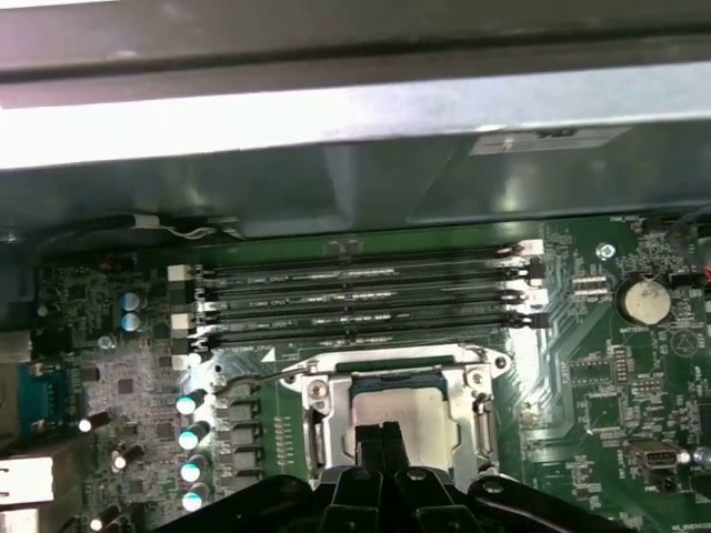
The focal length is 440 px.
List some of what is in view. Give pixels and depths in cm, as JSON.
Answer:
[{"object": "coin battery", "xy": [639, 297], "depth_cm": 19.2}, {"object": "case wall", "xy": [356, 110], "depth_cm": 5.1}, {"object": "cpu cover", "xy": [317, 413], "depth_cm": 19.5}]

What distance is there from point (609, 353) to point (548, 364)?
0.028m

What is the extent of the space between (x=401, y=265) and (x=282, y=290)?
0.178 feet

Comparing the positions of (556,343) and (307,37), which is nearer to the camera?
(307,37)

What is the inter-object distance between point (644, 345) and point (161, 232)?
0.708 feet

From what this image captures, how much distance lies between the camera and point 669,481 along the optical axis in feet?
0.629

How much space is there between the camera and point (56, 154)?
0.051 m

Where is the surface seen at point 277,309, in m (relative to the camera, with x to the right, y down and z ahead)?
(-0.034, 0.017, 0.198)

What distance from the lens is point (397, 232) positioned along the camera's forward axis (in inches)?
7.82

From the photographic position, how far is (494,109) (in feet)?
0.168

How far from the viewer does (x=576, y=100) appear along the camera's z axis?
51 millimetres

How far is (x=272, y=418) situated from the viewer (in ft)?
0.645

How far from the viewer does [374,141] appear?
2.06 inches

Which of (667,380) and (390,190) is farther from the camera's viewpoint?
(667,380)

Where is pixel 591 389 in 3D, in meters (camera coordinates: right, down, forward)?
(0.107, 0.053, 0.197)

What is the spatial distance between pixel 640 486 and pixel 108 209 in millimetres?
242

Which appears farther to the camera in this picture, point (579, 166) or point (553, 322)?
point (553, 322)

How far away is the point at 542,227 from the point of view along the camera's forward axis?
0.200 metres
